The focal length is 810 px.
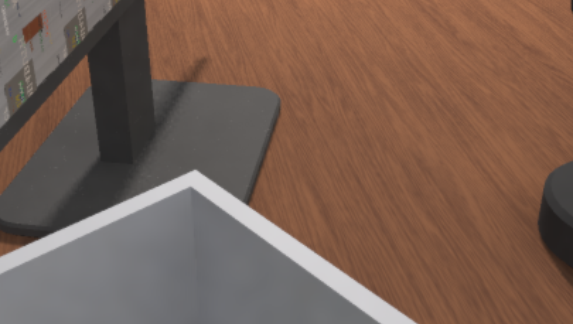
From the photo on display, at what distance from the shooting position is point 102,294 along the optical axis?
366 mm

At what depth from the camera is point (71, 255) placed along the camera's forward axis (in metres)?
0.34

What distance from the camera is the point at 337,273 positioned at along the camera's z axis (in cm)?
32.4

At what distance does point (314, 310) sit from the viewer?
33.2 centimetres

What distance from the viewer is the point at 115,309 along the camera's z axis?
1.231ft

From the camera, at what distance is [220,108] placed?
666 millimetres
